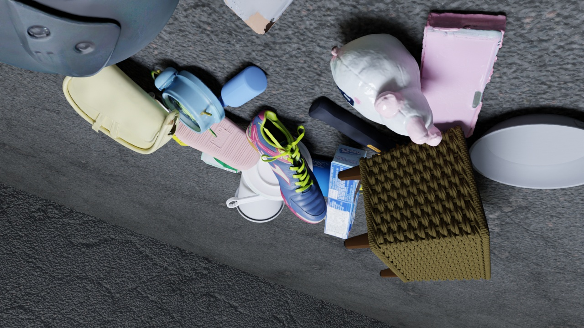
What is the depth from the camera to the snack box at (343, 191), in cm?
84.8
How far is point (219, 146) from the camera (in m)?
0.841
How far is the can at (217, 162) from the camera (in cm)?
102.5
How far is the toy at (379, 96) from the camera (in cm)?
54.7
